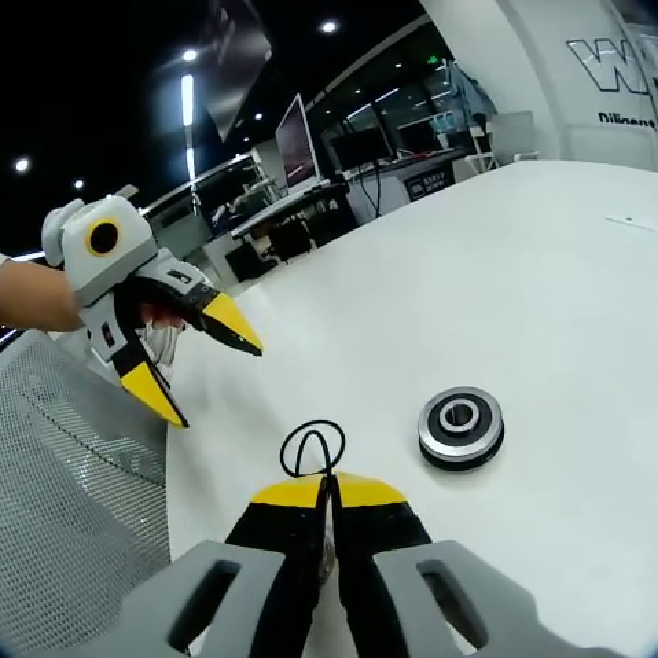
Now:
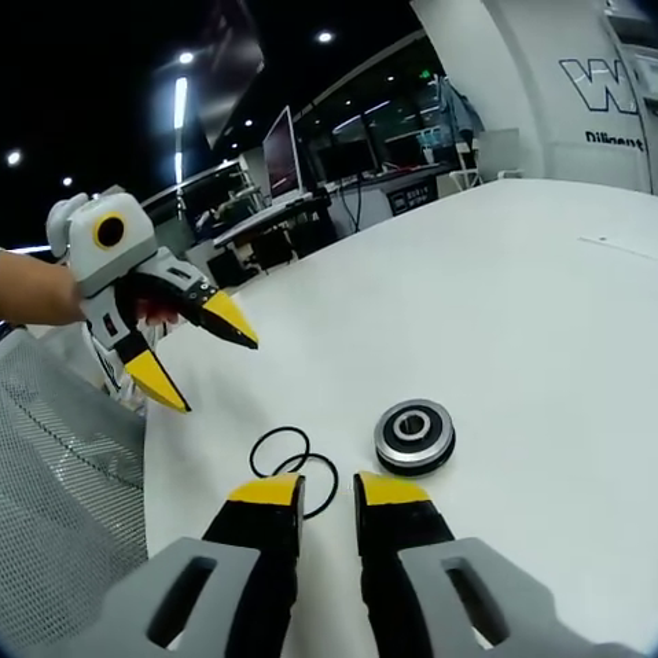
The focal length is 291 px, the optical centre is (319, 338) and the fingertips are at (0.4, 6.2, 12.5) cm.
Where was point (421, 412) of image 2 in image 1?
[468, 401]
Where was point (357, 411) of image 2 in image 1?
[395, 401]
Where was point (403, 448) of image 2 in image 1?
[450, 441]
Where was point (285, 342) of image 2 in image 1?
[306, 336]
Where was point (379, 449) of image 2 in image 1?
[424, 442]
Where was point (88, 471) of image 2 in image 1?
[110, 471]
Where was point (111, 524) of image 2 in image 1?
[136, 525]
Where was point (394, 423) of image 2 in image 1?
[440, 413]
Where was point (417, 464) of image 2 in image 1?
[464, 458]
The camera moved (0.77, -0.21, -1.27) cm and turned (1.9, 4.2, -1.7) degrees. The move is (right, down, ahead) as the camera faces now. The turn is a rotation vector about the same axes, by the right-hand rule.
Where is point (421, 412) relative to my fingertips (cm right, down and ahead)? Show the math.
Match in image 1: (468, 401)
Lens distortion: too large to triangulate
Depth by eye ≈ 14.3 cm
Right of the camera ≈ 5.4 cm
Down from the camera ≈ 3.9 cm
From the fingertips = (right, down, depth) - fingertips = (5.4, 3.9, 14.3) - (0.4, 6.2, 12.5) = (5.0, -2.3, 1.8) cm
Is that point where the fingertips would close? no
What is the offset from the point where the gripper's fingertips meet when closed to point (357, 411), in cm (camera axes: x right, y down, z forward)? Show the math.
Match in image 1: (395, 401)
Lens distortion: too large to triangulate
Depth by eye ≈ 18.8 cm
Right of the camera ≈ 2.6 cm
Down from the camera ≈ 4.9 cm
From the fingertips = (right, down, depth) - fingertips = (2.6, 4.9, 18.8) - (0.4, 6.2, 12.5) = (2.2, -1.3, 6.3) cm
Is that point where the fingertips would close? no
